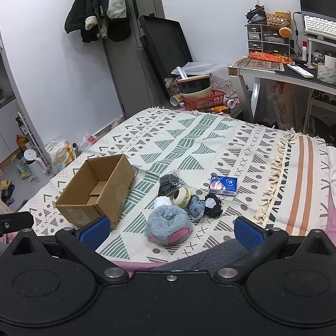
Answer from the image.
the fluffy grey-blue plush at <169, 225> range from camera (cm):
38.9
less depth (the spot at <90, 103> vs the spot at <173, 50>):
spot at <173, 50>
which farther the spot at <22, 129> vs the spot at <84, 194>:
spot at <22, 129>
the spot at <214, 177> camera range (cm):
50.2
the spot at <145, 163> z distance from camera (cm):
65.6
